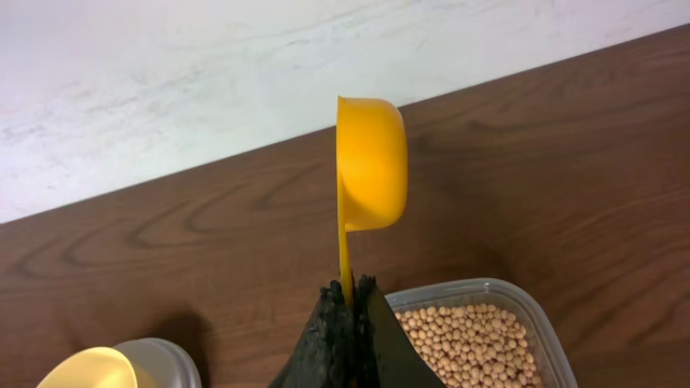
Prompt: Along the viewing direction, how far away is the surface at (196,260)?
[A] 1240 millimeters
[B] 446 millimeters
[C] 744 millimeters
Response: B

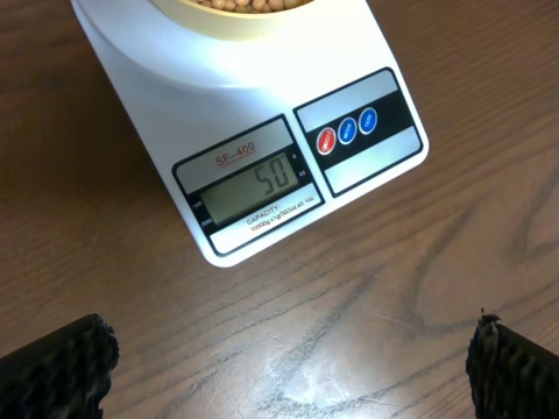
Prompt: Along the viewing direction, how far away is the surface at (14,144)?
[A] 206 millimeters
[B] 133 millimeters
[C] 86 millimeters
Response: A

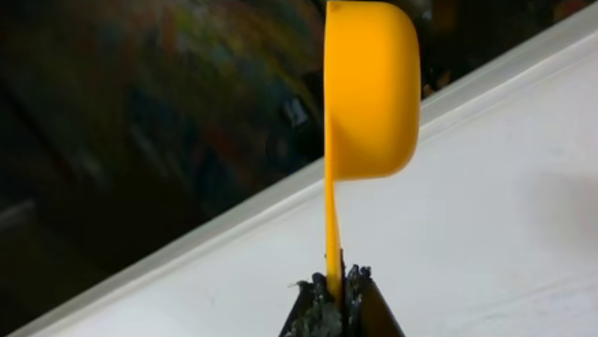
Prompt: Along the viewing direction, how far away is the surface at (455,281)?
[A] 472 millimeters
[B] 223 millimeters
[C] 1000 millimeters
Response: A

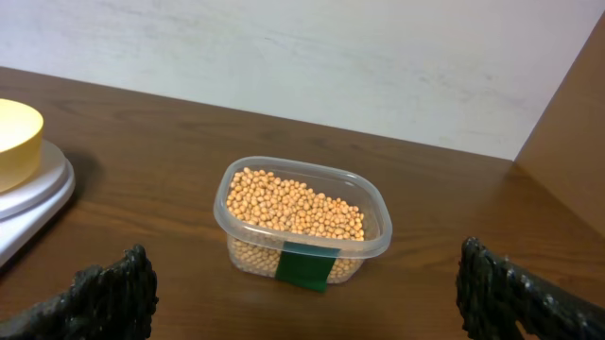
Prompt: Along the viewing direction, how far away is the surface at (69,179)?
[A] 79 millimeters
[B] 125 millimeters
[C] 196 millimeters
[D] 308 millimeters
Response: D

